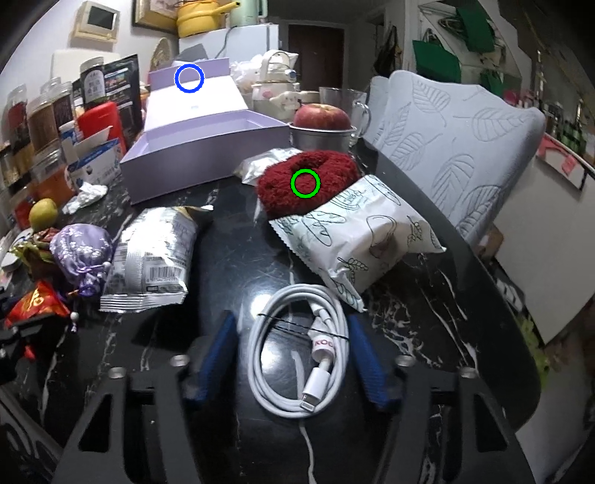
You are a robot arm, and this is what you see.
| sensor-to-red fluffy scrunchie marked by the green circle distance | 0.17 metres |
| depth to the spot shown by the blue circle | 0.43 metres |
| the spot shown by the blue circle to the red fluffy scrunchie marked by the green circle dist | 0.57 metres |
